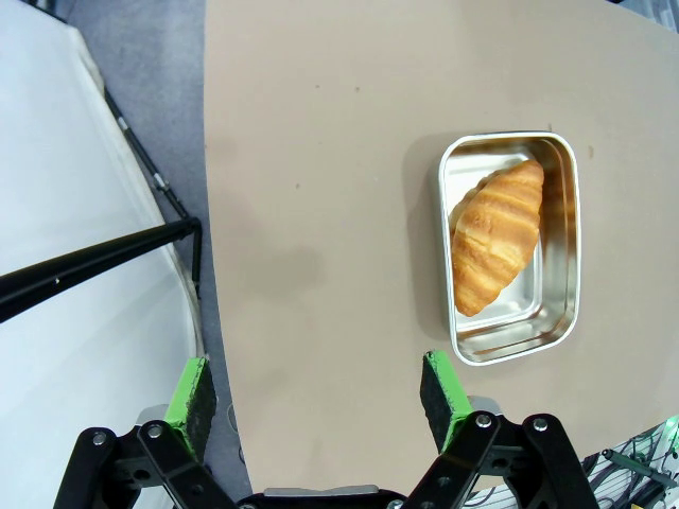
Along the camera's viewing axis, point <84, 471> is 74mm out.
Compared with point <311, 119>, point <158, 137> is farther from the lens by 742mm.
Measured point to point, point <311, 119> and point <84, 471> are 299mm apart.
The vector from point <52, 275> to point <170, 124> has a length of 811mm.
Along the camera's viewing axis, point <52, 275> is 374mm out.
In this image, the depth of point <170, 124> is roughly 1043mm.
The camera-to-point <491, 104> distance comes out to 312mm.
